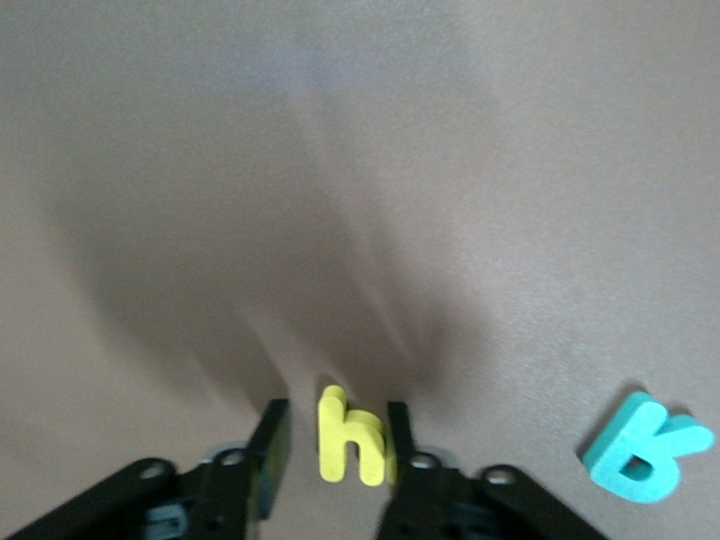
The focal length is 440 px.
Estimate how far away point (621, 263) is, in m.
0.135
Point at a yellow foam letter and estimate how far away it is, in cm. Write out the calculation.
Pixel: (341, 426)
Opposite edges: (318, 436), (381, 434)
Size in the image = √((381 − 318)² + (436 − 434)²) = 63 px
True size ≈ 2.2 cm
Distance = focal length × true size / size in the image = 440 × 2.2 / 63 = 15.4 cm
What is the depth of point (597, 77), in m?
0.125
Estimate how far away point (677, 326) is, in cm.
13.7
